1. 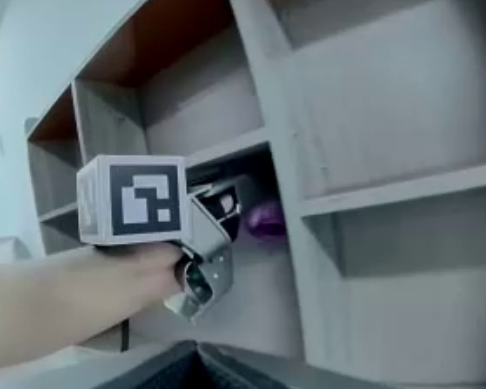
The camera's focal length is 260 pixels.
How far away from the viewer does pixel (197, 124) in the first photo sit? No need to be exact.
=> 16 in.
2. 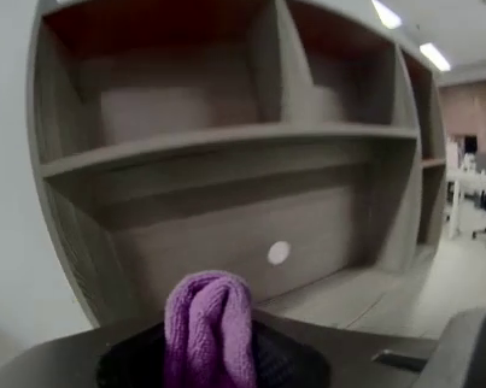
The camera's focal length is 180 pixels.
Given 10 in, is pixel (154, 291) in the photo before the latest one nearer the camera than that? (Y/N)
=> Y.
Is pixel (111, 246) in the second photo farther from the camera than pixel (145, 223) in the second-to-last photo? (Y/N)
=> Y.
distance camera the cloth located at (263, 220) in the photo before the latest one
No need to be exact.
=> 11 in.
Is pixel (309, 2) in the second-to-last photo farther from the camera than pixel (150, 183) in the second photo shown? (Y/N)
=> Y.
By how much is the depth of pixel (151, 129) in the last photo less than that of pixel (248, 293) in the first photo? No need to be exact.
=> 6 in.
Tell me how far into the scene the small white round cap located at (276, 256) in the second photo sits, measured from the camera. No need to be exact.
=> 14 in.
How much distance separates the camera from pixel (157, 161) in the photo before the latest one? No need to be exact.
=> 7 in.
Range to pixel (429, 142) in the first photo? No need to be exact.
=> 10 in.
